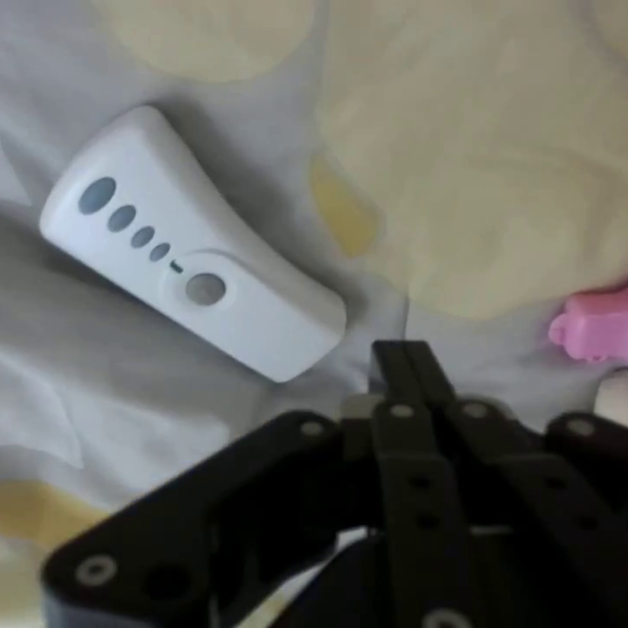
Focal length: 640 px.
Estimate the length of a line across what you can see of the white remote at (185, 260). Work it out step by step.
Real size ≈ 12.8 cm
Edge pixels: (80, 152), (296, 374)
Apparent size = √((296 − 80)² + (374 − 152)²) = 310 px
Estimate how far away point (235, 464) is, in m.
0.108
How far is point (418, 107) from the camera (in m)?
0.237
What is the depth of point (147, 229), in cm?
23.3
